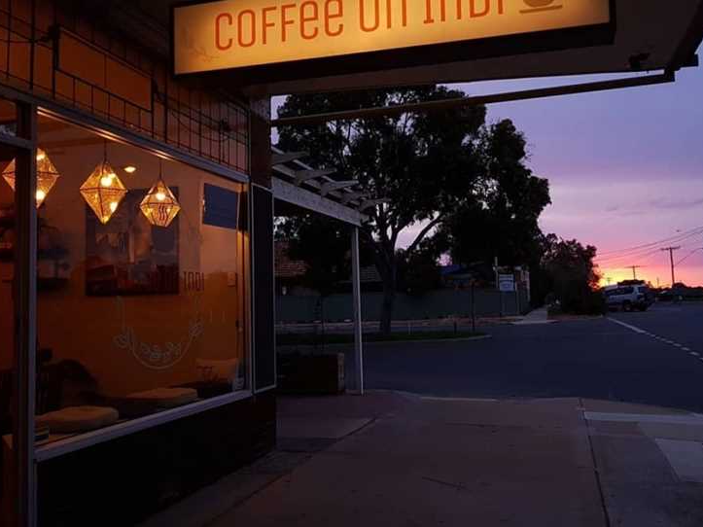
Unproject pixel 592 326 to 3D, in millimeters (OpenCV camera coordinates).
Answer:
(11794, 3069, 33993)

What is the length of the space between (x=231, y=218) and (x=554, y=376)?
10753mm

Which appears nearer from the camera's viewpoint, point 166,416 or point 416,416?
point 166,416

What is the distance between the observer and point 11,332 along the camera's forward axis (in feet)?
15.7

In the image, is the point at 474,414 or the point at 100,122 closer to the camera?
the point at 100,122

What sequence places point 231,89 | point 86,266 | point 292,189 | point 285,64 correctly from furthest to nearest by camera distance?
1. point 292,189
2. point 231,89
3. point 86,266
4. point 285,64

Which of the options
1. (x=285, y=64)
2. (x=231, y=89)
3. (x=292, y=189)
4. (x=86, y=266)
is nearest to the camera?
(x=285, y=64)

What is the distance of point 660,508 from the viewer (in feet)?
18.9

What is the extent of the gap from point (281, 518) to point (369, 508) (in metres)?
0.76

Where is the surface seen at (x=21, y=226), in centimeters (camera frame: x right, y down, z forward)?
(-209, -24, 453)

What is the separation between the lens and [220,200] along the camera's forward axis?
7167 millimetres

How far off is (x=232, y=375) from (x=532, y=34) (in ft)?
14.8

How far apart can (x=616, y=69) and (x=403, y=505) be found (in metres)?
4.58

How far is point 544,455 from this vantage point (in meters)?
7.72

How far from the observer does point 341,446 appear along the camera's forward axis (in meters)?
8.25

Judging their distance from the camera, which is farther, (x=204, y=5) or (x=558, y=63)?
(x=558, y=63)

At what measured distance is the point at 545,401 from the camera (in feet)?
39.2

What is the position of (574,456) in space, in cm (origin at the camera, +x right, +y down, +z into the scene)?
(245, 212, 765)

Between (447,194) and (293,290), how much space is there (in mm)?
22791

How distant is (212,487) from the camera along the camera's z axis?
21.3ft

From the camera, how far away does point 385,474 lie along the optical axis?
6977 millimetres

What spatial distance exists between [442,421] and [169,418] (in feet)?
16.4

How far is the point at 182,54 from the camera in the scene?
5.26 m
